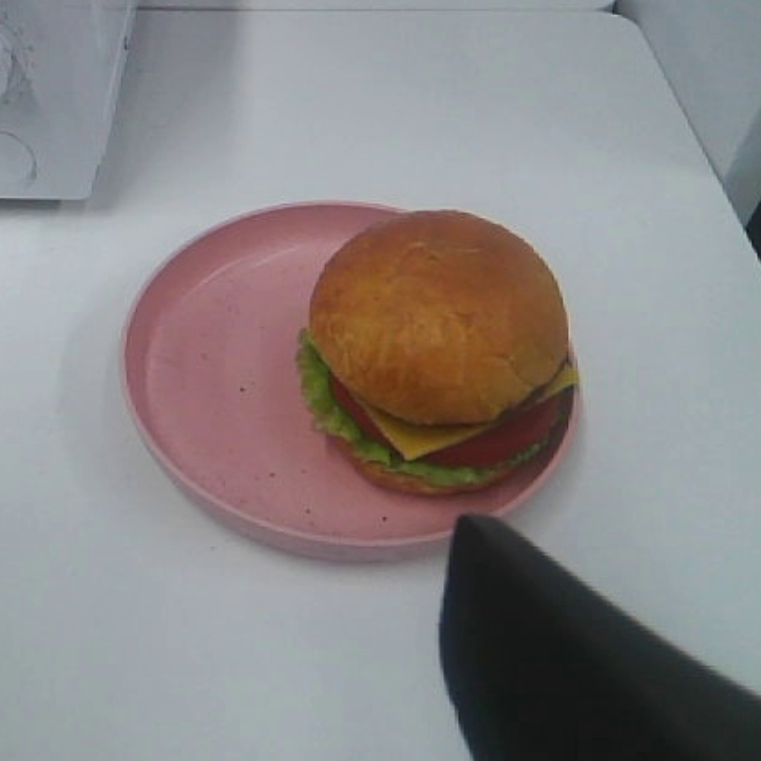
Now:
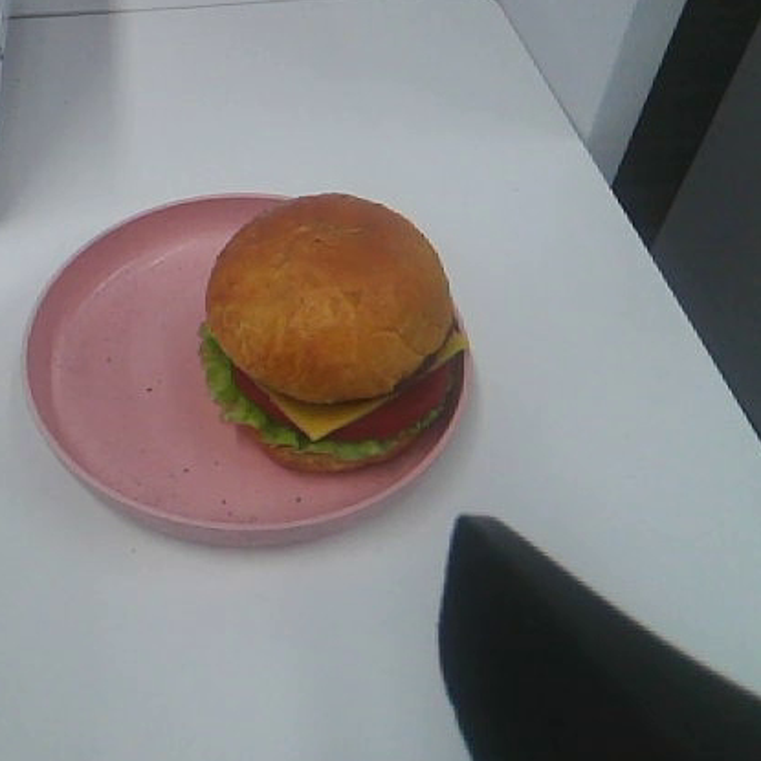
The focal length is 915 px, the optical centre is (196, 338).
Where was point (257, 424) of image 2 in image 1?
[350, 437]
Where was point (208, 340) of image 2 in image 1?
[306, 346]
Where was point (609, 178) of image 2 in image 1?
[744, 220]
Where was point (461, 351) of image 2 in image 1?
[570, 386]
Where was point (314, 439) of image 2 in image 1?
[408, 459]
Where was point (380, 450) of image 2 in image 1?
[475, 478]
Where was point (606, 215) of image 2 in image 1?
[738, 259]
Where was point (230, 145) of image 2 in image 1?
[345, 152]
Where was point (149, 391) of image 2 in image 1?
[241, 391]
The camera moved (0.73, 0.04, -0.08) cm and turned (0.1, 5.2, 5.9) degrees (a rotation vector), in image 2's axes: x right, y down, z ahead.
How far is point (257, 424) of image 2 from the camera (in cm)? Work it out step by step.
In image 1: (350, 437)
Lens distortion: small
With the camera's turn undone = (350, 437) rotated by (-0.1, -5.2, -5.9) degrees = (275, 426)
Disparity in x = 275 - 257 = 18 px
Pixels from centre = 275 - 196 = 79 px
Depth = (focal length * move right - pixels from centre * move ahead) / disparity = (915 * 0.73 - 79 * (-0.08)) / 18 = (667.95 - (-6.32)) / 18 = 674.27 / 18 = 37.5 cm
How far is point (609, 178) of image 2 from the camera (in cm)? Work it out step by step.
In image 1: (744, 220)
Lens distortion: too large to triangulate
Depth ≈ 57.7 cm
